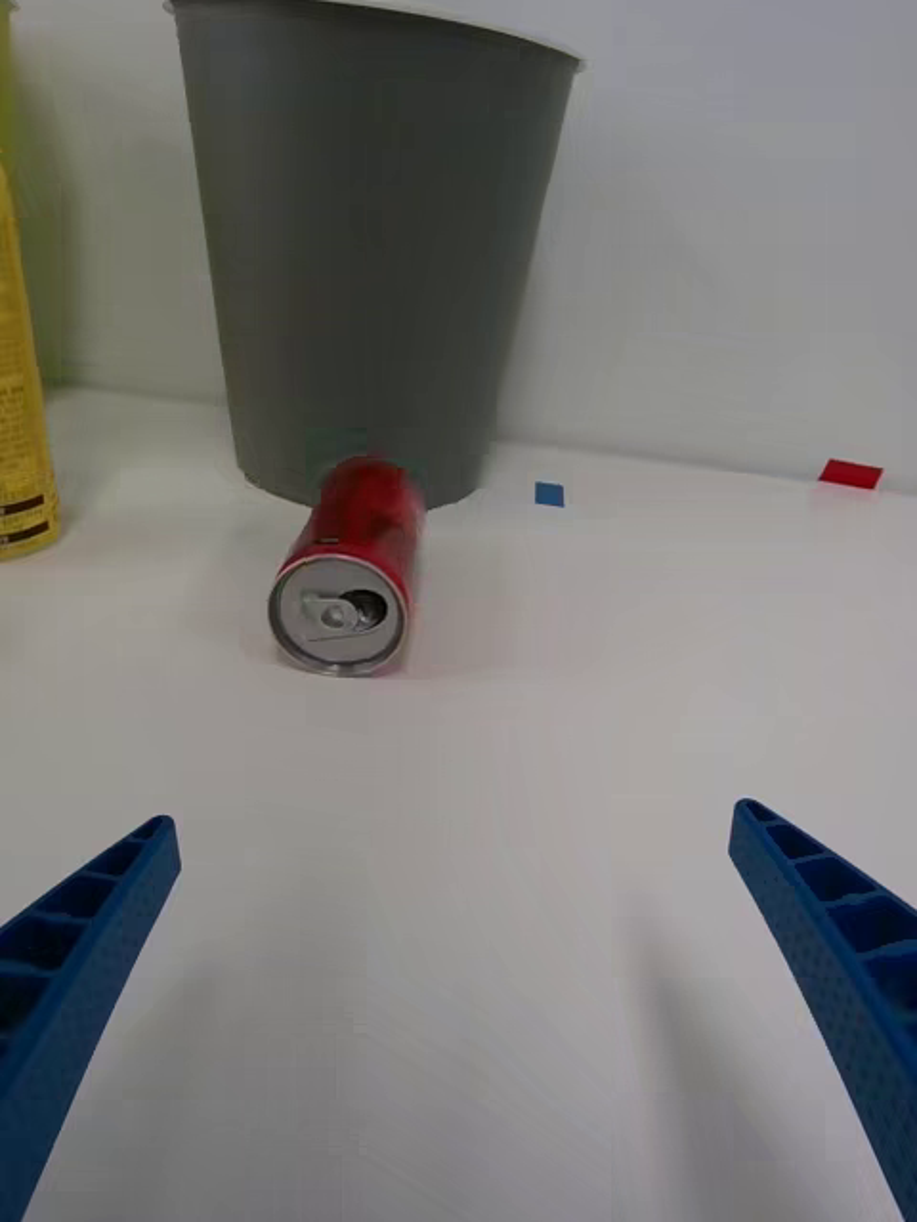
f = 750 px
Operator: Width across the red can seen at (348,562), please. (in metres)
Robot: 0.049 metres, roughly.
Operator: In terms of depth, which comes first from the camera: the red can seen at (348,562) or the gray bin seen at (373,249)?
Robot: The red can is nearer the lens.
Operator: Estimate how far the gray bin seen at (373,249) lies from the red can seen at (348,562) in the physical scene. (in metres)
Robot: roughly 0.173 metres
